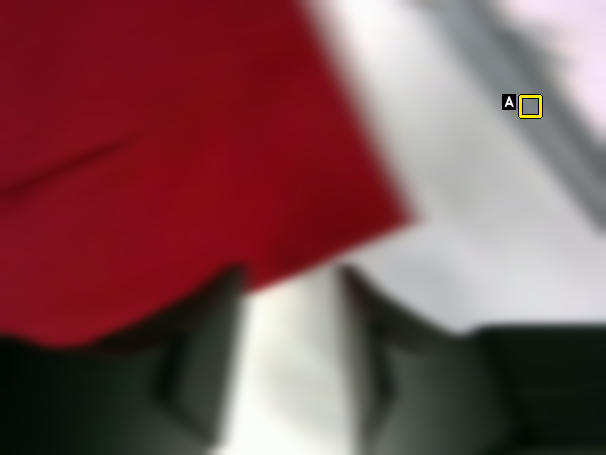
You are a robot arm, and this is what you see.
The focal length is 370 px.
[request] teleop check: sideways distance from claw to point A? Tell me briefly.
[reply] 0.116 meters to the right.
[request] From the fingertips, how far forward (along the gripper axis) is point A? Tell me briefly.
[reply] Still 0.079 meters.
